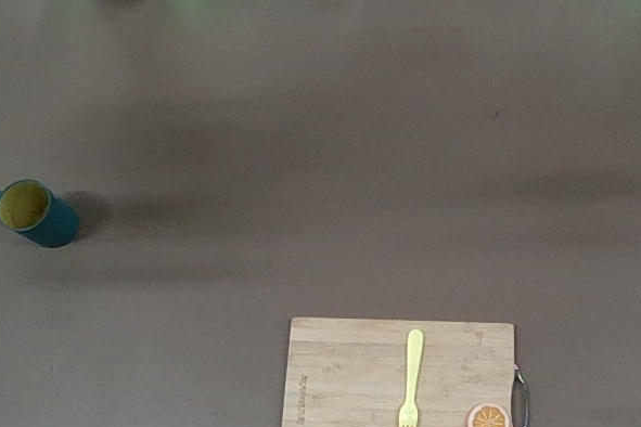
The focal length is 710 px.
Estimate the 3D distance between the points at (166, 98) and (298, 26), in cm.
26.0
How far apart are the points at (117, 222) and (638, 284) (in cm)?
82.2
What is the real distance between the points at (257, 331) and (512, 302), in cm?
38.7
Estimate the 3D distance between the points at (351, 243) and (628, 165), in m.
0.47
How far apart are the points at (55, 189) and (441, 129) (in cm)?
63.8
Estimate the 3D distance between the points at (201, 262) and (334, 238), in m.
0.21
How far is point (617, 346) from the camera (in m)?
1.05
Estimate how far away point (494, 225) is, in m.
1.13
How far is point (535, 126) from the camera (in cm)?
118.7
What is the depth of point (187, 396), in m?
1.04
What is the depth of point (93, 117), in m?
1.21
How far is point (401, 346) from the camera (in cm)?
104.1
